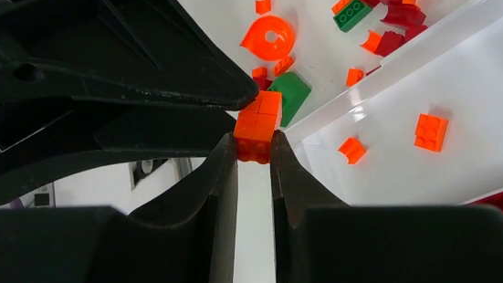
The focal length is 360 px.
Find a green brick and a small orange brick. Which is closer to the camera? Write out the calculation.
Green brick: at (355, 11), depth ≈ 31.8 cm
Small orange brick: at (430, 130), depth ≈ 25.0 cm
Comparison: 25.0 < 31.8
Closer: small orange brick
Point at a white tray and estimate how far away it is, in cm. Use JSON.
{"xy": [481, 68], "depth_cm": 24.4}
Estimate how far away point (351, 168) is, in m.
0.304
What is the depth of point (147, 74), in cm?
13.8
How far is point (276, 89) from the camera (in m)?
0.354
